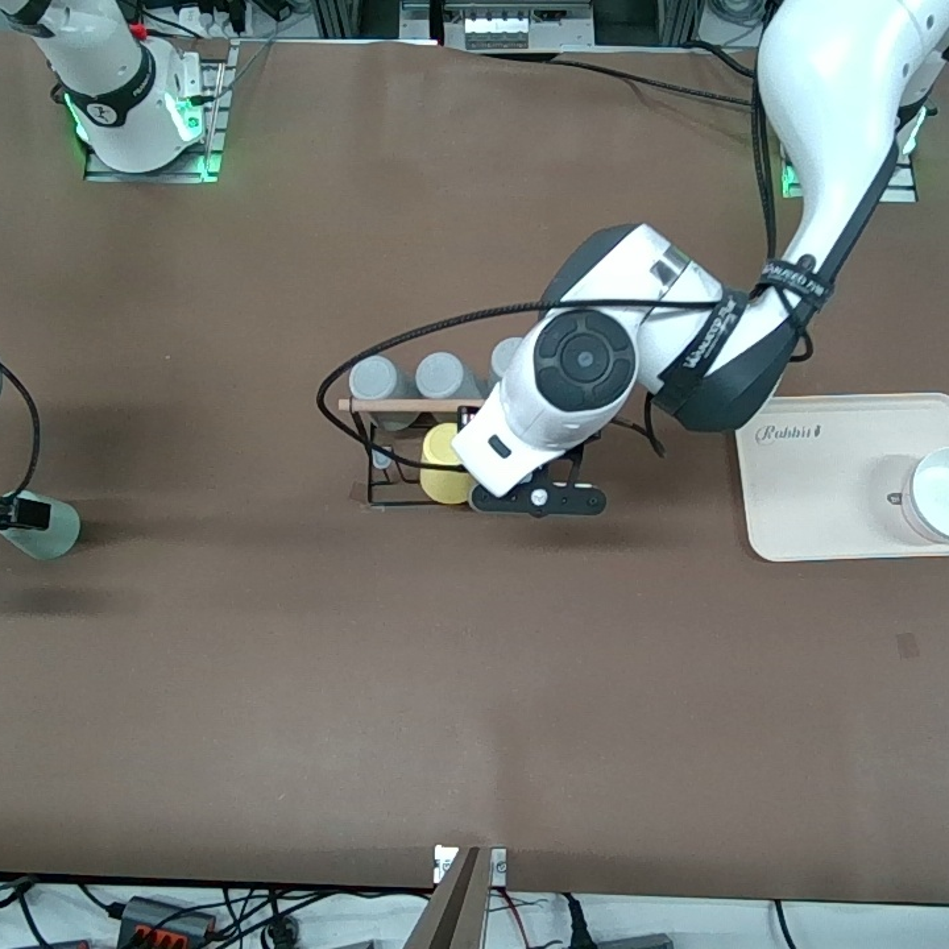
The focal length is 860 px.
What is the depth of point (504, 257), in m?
1.23
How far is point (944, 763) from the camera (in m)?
1.00
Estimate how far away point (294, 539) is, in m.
1.09
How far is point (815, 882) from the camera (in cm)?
96.4
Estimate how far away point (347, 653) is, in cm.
104.5
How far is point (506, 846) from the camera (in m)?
0.97
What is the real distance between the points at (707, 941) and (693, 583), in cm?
40.0
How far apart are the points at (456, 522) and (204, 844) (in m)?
0.47
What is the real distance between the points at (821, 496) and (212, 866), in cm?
85.9
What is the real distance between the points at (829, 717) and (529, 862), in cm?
39.1
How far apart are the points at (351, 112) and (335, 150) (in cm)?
7.1
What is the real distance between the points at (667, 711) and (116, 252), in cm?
98.0
